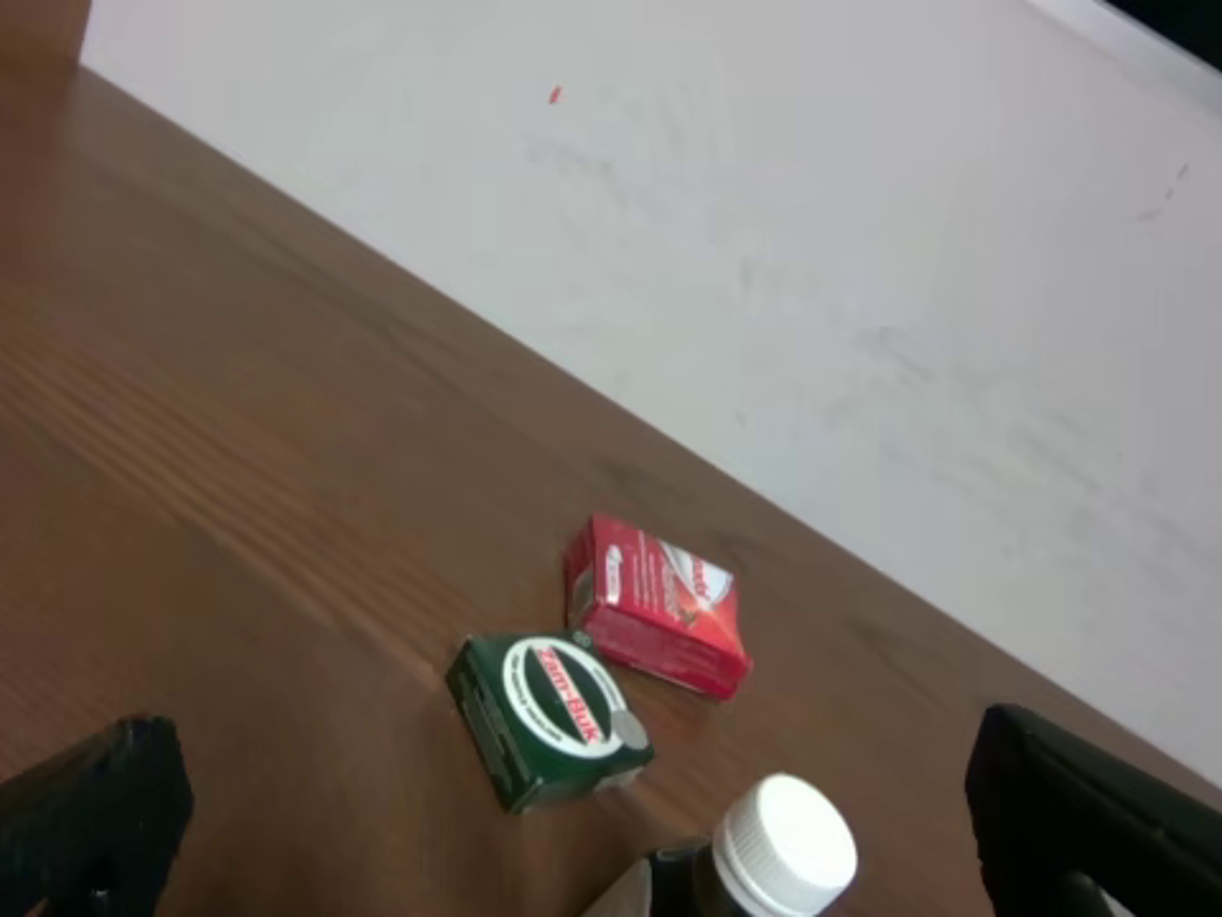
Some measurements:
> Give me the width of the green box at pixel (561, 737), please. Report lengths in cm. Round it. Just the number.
6
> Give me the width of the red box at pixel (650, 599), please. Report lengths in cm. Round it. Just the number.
9
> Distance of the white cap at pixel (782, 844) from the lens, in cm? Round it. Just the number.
19
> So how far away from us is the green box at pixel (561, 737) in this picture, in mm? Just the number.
301
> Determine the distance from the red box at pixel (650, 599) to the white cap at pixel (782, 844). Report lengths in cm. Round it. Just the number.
19
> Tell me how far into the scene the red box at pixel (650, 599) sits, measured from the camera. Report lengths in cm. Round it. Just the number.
38
